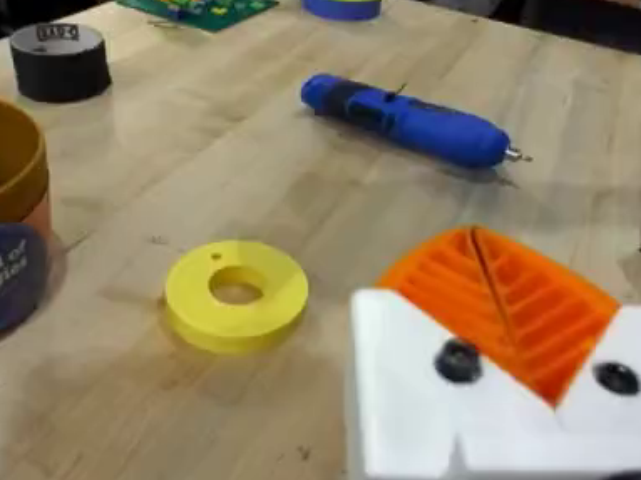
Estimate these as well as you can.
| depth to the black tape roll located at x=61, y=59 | 22.4 inches |
